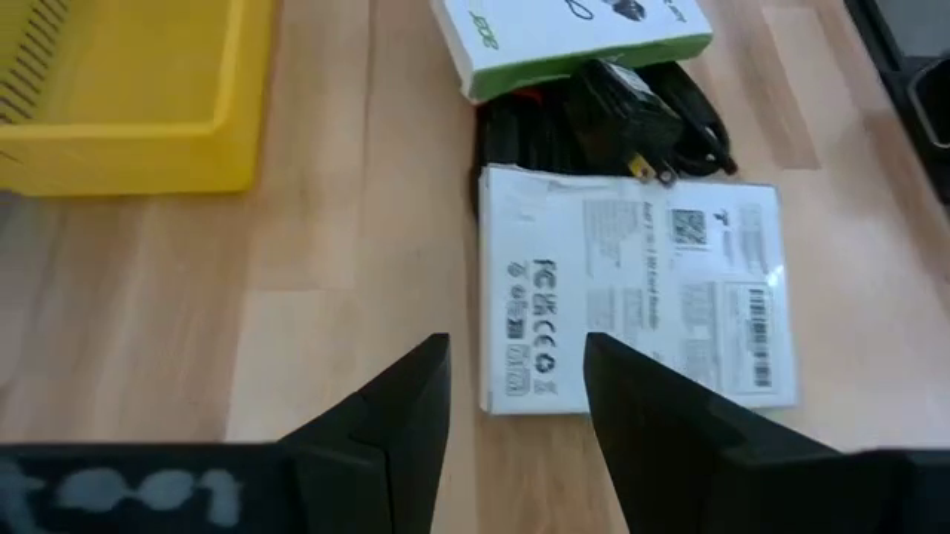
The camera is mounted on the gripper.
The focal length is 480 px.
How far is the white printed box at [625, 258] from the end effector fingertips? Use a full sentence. Distance from the claw tips to the white printed box at [625, 258] is estimated at 79 millimetres.
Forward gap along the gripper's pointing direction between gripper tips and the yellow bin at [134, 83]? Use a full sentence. The axial distance from the jaws to the yellow bin at [134, 83] is 137 millimetres.
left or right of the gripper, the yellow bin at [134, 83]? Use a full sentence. Relative to the end effector, the yellow bin at [134, 83] falls on the left.
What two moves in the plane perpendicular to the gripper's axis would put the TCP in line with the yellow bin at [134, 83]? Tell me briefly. Move 169 millimetres to the left and 62 millimetres up.
